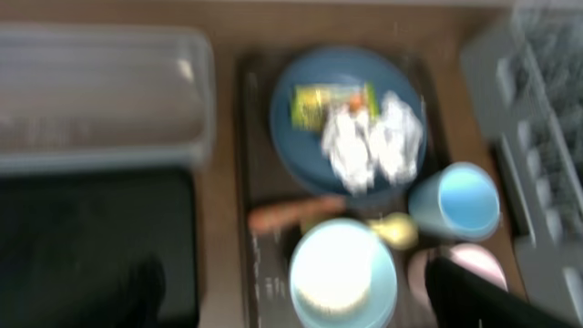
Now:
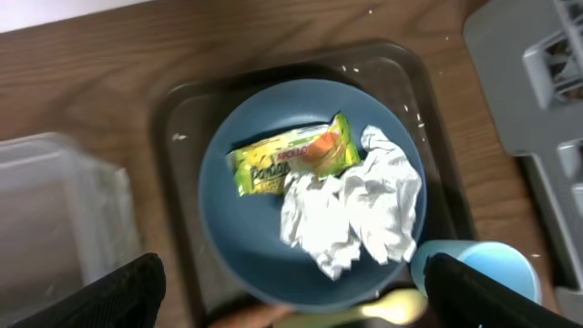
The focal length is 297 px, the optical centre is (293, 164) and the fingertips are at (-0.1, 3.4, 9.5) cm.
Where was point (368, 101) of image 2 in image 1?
[391, 73]
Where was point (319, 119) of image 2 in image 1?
[354, 81]
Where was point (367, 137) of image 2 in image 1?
[386, 100]
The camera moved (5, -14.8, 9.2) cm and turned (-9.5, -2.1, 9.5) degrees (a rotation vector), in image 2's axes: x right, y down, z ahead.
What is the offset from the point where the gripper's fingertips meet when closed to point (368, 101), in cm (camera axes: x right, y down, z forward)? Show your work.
Same point in image 1: (391, 73)
Lens distortion: small
With the camera's turn undone = (391, 73) rotated by (9.5, 2.1, -9.5) degrees = (389, -3)
Disparity in y = -3 - 101 = -104 px
Pixels from centre = -3 - 164 = -167 px
Depth = (focal length * move down - pixels from centre * move ahead) / disparity = (297 * (-14.8) - (-167) * 9.2) / (-104) = (-4395.6 - (-1536.4)) / (-104) = -2859.2 / (-104) = 27.5 cm
Right of the camera = (x - centre x) * depth / focal length = (368 - 293) * 27.5 / 297 = 6.9 cm
Down from the camera = (y - centre y) * depth / focal length = (101 - 164) * 27.5 / 297 = -5.8 cm
From the fingertips = (right, down, depth) - fingertips = (6.9, -5.8, 27.5) - (-0.1, 3.4, 9.5) = (7.0, -9.2, 18.0) cm
Would closing now pinch that exact spot? no
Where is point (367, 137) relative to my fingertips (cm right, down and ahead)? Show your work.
Same point in image 1: (386, 100)
Lens distortion: small
With the camera's turn undone = (386, 100) rotated by (9.5, 2.1, -9.5) degrees = (387, 28)
Disparity in y = 28 - 137 = -109 px
Pixels from centre = 28 - 164 = -136 px
Depth = (focal length * move down - pixels from centre * move ahead) / disparity = (297 * (-14.8) - (-136) * 9.2) / (-109) = (-4395.6 - (-1251.2)) / (-109) = -3144.4 / (-109) = 28.8 cm
Right of the camera = (x - centre x) * depth / focal length = (367 - 293) * 28.8 / 297 = 7.2 cm
Down from the camera = (y - centre y) * depth / focal length = (137 - 164) * 28.8 / 297 = -2.6 cm
From the fingertips = (right, down, depth) - fingertips = (7.2, -2.6, 28.8) - (-0.1, 3.4, 9.5) = (7.3, -6.0, 19.3) cm
Would closing now pinch that exact spot? no
